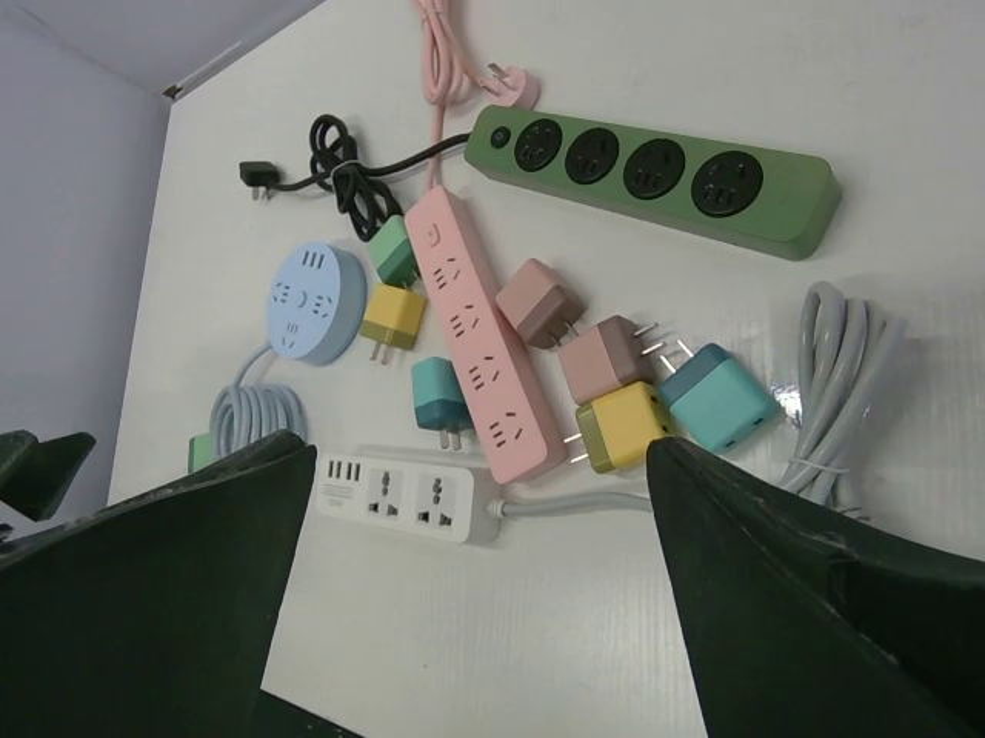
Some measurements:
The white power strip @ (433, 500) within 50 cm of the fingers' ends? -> Yes.
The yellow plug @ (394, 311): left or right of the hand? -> Left.
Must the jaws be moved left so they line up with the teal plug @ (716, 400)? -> No.
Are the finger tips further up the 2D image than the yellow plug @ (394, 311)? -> No.
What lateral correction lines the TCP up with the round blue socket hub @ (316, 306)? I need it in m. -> 0.146 m left.
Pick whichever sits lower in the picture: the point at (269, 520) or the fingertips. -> The point at (269, 520).
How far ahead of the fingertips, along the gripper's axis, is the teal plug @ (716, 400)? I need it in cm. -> 10.1 cm.
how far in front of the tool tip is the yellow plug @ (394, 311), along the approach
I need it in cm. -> 24.8 cm.
